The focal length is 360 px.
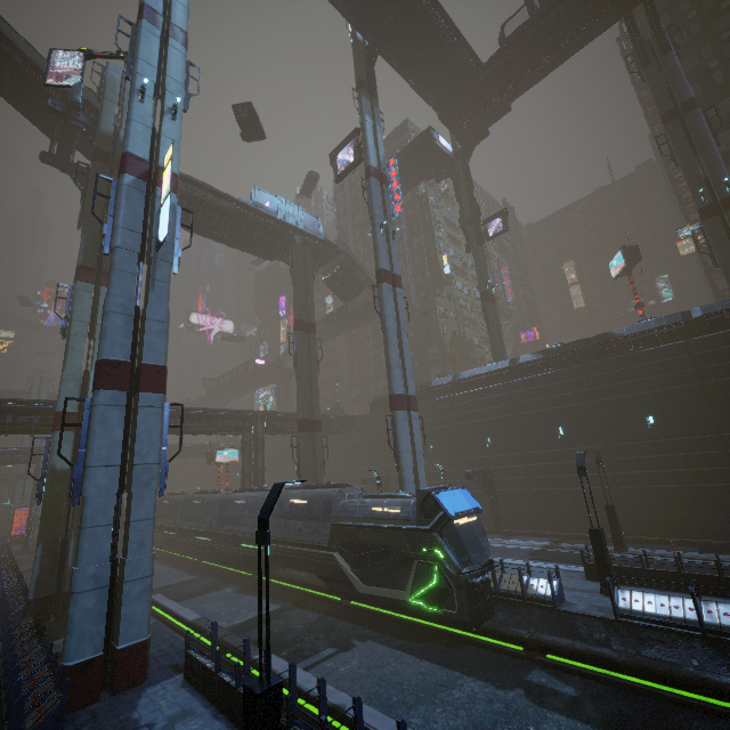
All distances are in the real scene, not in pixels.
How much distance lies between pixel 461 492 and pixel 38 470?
5467 cm

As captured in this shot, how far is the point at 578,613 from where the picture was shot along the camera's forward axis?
13438 millimetres

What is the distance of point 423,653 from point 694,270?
3359 inches

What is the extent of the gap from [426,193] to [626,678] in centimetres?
5802

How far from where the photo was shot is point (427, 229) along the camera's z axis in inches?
2178

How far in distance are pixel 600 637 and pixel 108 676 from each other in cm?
1607

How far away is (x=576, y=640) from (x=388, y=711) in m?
6.66

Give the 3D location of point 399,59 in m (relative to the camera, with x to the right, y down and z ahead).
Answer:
(3.17, -27.79, 33.25)

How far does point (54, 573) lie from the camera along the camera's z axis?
1809 centimetres

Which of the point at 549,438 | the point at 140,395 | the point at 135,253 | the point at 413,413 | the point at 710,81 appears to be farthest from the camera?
the point at 710,81

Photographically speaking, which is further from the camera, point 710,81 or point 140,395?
point 710,81

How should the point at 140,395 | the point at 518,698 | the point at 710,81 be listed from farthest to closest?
the point at 710,81 > the point at 140,395 > the point at 518,698

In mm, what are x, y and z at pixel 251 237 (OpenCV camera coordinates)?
(-10980, -12304, 35312)

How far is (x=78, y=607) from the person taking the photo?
34.9 ft

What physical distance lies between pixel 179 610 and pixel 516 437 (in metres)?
26.0

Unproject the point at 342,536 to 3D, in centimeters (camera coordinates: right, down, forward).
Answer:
(-111, 860, 1828)

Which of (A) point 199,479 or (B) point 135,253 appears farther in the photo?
(A) point 199,479

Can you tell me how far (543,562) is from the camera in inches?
786

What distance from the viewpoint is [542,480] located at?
28484 millimetres

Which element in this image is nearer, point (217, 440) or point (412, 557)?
point (412, 557)

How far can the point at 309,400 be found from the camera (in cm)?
3192

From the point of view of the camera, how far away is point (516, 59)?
3412cm

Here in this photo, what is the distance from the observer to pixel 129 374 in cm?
1306
